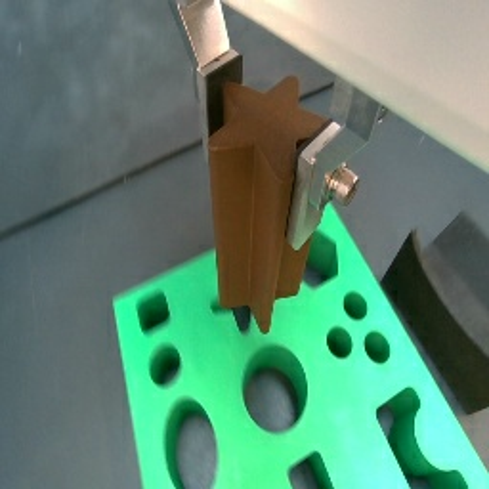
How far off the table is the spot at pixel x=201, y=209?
0 mm
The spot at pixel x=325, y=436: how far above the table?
49 mm
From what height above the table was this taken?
296 mm
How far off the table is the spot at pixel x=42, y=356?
0 mm
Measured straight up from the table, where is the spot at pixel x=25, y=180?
34 mm
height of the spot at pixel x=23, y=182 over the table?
34 mm
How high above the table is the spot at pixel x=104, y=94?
68 mm
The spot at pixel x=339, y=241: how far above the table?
50 mm
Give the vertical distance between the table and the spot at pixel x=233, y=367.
49 mm
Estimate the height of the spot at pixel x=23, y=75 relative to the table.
97 mm
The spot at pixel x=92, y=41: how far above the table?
105 mm
